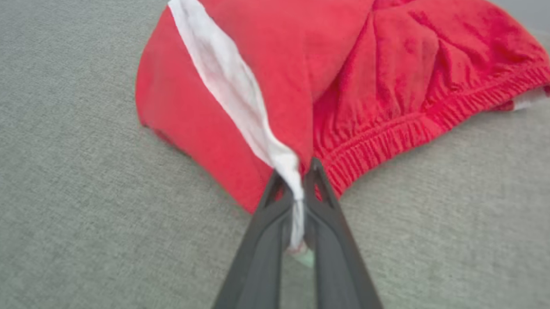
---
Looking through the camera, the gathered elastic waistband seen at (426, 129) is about 14 cm away.
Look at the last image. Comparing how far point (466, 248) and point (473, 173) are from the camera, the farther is point (473, 173).
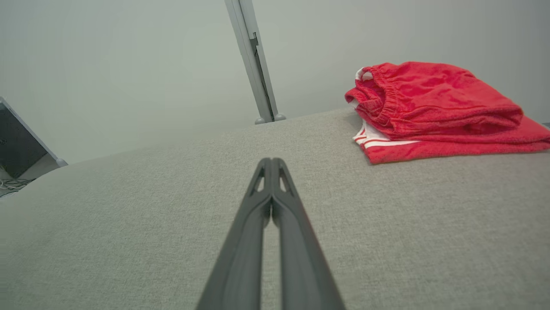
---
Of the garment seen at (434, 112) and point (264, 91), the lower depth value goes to the garment seen at (434, 112).
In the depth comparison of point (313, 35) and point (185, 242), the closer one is point (185, 242).
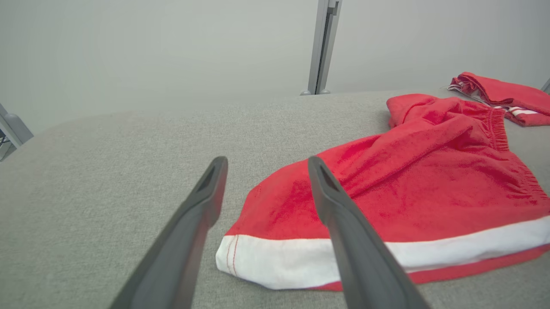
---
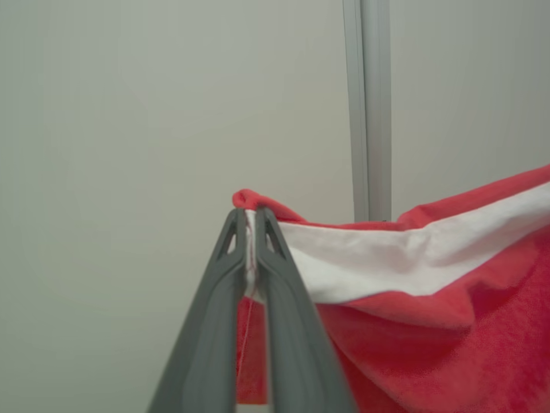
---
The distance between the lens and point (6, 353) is 34 cm.
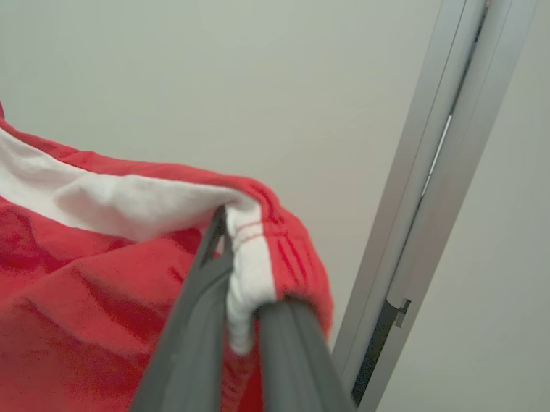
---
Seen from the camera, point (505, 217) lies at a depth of 35 cm.
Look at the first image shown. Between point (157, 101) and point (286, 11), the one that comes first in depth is point (286, 11).
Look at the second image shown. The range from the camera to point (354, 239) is 18 cm.
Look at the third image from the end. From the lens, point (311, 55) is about 66 cm away.
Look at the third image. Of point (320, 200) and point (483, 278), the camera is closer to point (320, 200).
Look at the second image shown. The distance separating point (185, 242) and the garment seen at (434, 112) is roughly 32 cm.
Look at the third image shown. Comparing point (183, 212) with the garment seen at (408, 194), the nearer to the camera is point (183, 212).
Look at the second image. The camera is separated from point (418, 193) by 21 cm.
